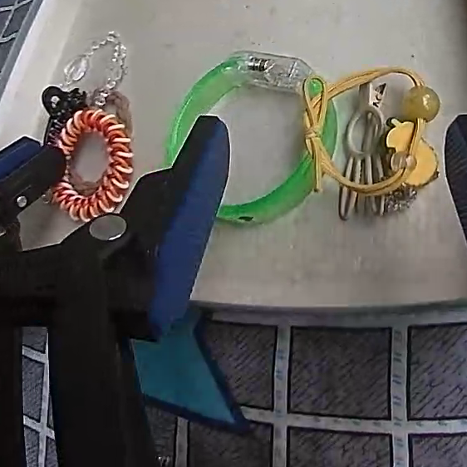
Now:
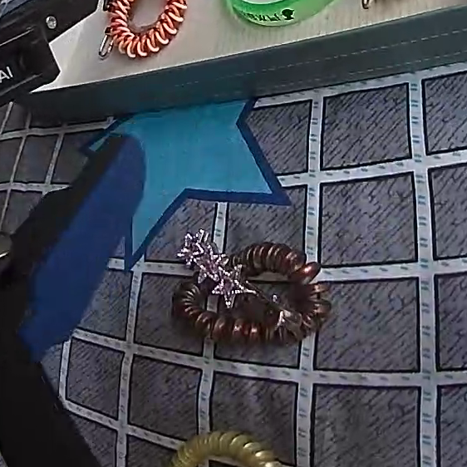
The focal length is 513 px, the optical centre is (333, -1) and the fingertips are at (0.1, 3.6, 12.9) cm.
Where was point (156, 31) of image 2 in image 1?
[99, 198]
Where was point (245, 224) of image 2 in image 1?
[207, 448]
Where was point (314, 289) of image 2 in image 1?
out of view
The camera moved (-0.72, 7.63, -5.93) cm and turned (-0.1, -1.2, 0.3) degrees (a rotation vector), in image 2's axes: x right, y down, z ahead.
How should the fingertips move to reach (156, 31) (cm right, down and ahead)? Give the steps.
Match in image 1: (99, 198)
Lens distortion: too large to triangulate
Depth: about 27.2 cm
Right of the camera: about -9.8 cm
Down from the camera: about 1.7 cm
Offset = (right, down, depth) - fingertips = (-9.8, 1.7, 27.2) - (0.1, 3.6, 12.9) = (-9.9, -1.9, 14.3) cm
If I closed now, would that point be between the fingertips? no
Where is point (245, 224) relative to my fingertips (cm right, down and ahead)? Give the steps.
Match in image 1: (207, 448)
Lens distortion: too large to triangulate
Depth: about 19.2 cm
Right of the camera: about -3.6 cm
Down from the camera: about 9.1 cm
Offset = (right, down, depth) - fingertips = (-3.6, 9.1, 19.2) - (0.1, 3.6, 12.9) = (-3.7, 5.5, 6.3) cm
If I closed now, would that point be between the fingertips? no
